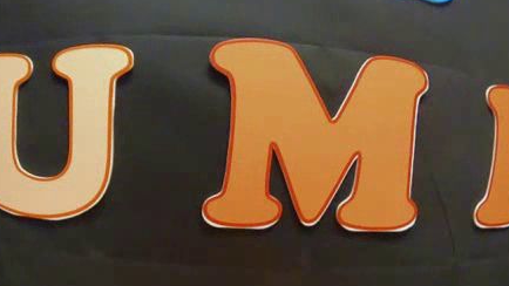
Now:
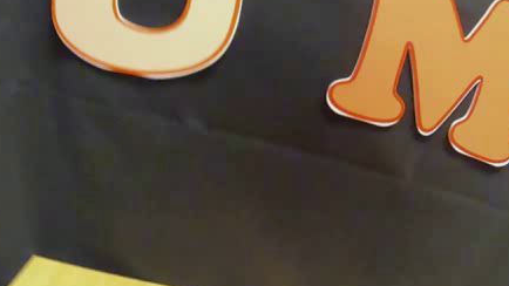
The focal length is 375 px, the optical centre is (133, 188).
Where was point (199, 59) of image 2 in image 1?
[87, 199]
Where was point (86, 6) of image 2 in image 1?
out of view
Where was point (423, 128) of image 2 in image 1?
[307, 219]
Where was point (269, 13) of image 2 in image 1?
[139, 146]
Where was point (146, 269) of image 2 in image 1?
out of view
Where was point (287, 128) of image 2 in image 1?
[175, 246]
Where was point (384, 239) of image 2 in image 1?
out of view
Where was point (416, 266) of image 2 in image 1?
out of view
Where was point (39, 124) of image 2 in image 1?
out of view
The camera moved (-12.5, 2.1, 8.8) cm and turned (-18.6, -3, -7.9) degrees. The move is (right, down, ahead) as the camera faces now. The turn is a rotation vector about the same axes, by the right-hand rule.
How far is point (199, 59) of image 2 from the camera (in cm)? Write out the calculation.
In image 1: (87, 199)
Lens distortion: too large to triangulate
Depth ≈ 49.4 cm
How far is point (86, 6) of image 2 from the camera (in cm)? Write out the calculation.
In image 1: out of view, so can't triangulate
Depth ≈ 50.9 cm
